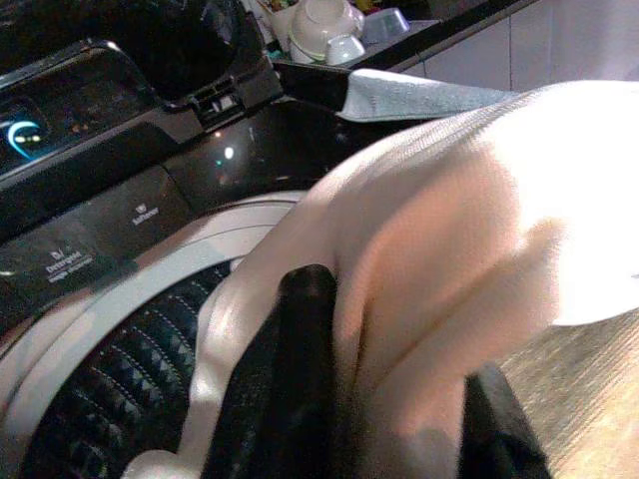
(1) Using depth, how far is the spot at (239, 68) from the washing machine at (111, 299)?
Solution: Around 11.6 inches
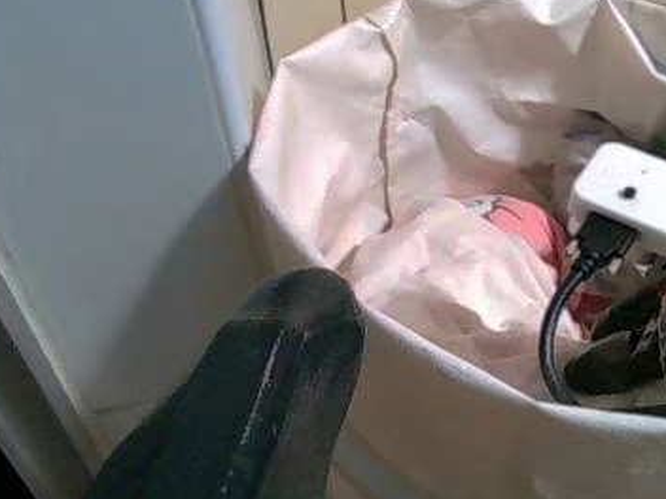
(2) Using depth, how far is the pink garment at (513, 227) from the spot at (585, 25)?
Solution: Around 5.9 inches
